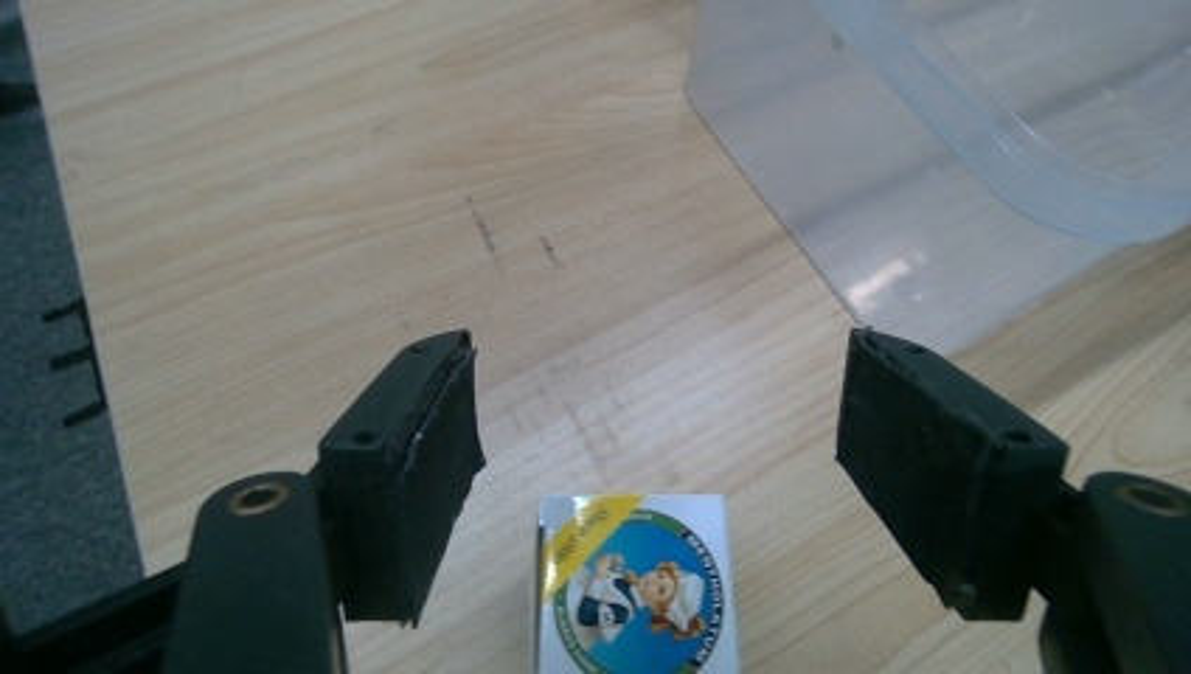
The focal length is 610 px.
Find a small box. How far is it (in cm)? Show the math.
Position in the image: (633, 563)
Edge pixels: (537, 584), (728, 584)
Apparent size = 728 - 537 = 191 px
Physical size: about 4.2 cm
Depth = focal length * physical size / apparent size = 610 * 4.2 / 191 = 13.4 cm
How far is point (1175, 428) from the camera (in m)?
0.21
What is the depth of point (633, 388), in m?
0.22
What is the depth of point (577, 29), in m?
0.29
